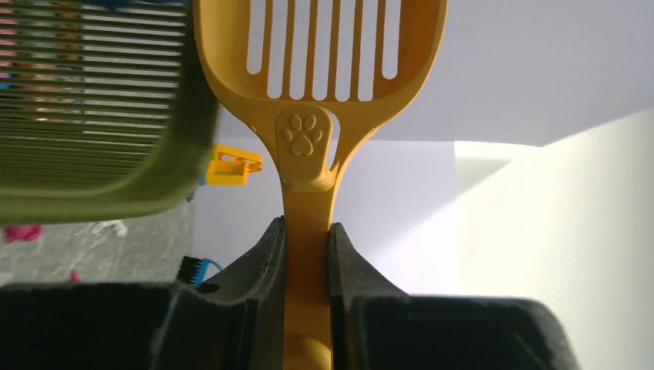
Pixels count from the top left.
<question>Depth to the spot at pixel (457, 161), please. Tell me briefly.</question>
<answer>The z-distance from the camera to the spot at pixel (457, 161) is 117.5 centimetres.</answer>
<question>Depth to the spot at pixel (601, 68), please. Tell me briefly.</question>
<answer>The z-distance from the camera to the spot at pixel (601, 68) is 68.5 centimetres.</answer>
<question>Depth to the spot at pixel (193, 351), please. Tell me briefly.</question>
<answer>The z-distance from the camera to the spot at pixel (193, 351) is 4.6 centimetres.</answer>
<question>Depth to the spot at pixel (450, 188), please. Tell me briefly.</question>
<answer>The z-distance from the camera to the spot at pixel (450, 188) is 114.6 centimetres.</answer>
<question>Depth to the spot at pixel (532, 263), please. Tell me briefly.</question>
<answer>The z-distance from the camera to the spot at pixel (532, 263) is 115.2 centimetres.</answer>
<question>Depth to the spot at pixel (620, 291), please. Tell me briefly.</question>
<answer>The z-distance from the camera to the spot at pixel (620, 291) is 117.0 centimetres.</answer>
